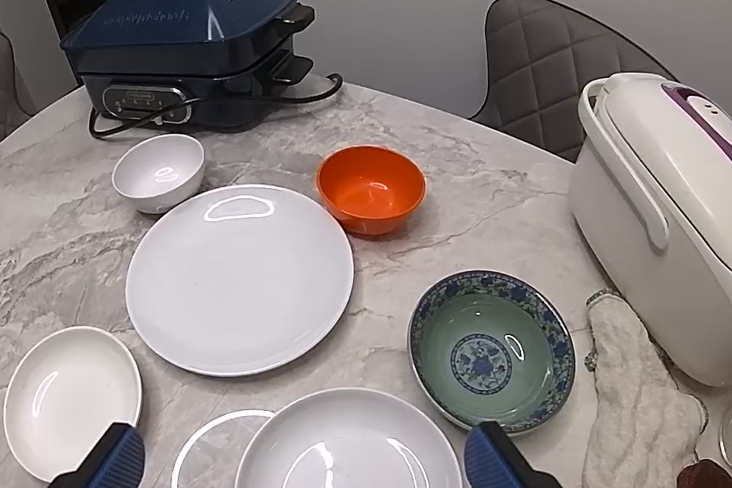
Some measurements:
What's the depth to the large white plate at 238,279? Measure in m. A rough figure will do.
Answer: 0.43 meters
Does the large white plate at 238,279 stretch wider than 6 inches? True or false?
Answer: True
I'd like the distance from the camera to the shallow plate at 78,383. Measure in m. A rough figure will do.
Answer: 0.38 meters
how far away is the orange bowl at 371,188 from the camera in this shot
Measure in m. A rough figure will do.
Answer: 0.48 meters
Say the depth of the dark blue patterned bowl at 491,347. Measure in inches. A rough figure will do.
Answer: 15 inches
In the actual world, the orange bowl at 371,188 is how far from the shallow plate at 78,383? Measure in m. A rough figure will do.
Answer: 0.37 meters
